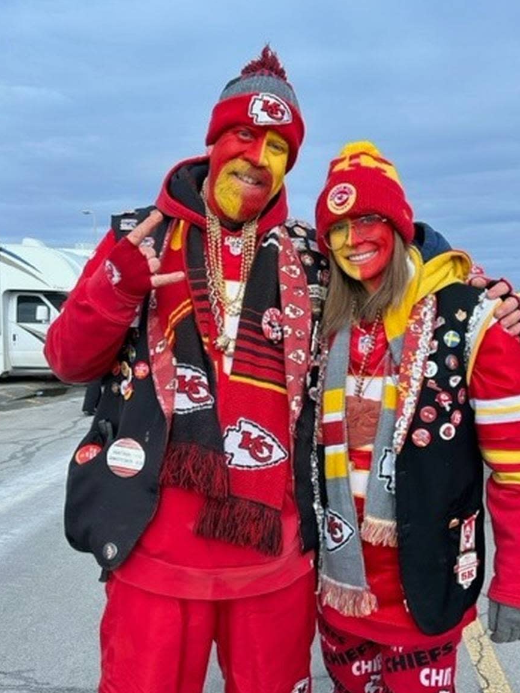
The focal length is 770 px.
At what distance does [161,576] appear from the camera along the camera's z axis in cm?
185

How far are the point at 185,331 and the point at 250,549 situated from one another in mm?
558

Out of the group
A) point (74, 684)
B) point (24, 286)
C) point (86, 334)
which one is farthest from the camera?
point (24, 286)

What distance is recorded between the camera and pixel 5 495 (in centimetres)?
663

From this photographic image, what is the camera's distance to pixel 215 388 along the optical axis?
1.89 metres

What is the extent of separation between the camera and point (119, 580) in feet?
6.28

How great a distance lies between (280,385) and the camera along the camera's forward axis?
192 centimetres

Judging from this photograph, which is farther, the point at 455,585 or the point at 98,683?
the point at 98,683

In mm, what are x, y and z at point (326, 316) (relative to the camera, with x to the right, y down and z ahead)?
(170, -76, 1964)

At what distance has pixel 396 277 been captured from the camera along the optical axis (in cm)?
192

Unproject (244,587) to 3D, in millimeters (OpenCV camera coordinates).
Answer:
(-39, 591, 1874)

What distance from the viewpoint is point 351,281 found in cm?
199

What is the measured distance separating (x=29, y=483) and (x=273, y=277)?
5.74 metres

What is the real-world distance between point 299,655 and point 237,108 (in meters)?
1.40

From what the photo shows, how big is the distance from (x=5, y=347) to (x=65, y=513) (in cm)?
1547

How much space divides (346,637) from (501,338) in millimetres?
875

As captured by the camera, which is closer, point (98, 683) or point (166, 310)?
point (166, 310)

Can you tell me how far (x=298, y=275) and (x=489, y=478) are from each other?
0.72 meters

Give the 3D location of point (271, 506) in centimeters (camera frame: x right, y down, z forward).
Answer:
(3, 39, 188)

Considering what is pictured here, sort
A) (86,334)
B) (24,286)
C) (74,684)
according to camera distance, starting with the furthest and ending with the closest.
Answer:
(24,286) → (74,684) → (86,334)

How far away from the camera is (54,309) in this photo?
16.8m

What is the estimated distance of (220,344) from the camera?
191cm

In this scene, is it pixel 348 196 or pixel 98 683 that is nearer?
pixel 348 196
